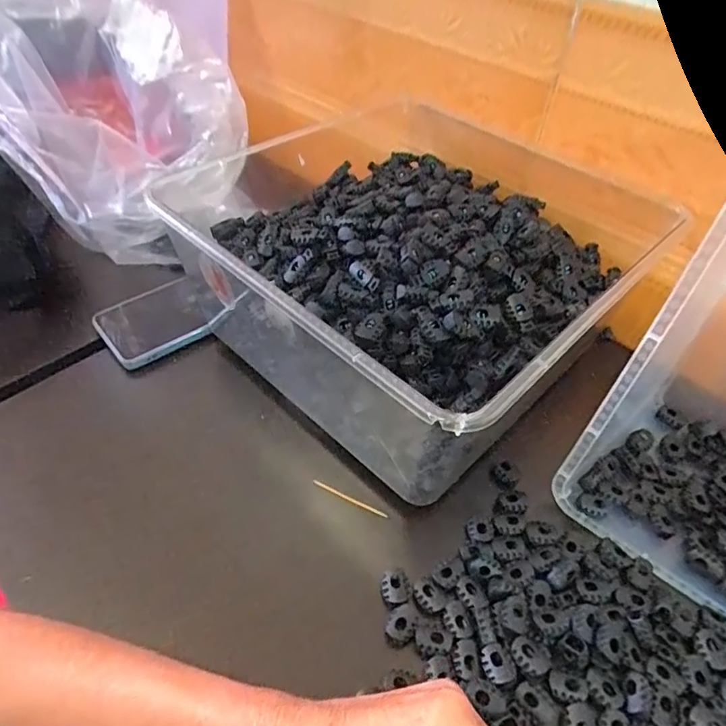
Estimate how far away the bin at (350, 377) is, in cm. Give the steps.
Endpoints: (156, 183), (474, 462)
Physical span ~ 35.1 cm
Span in pixels = sqrt((474 - 156)**2 + (462 - 183)**2) = 423 px
Focal length ~ 530 px
Distance from the camera = focal length * physical span / span in pixels = 530 * 35.1 / 423 = 44.0 cm
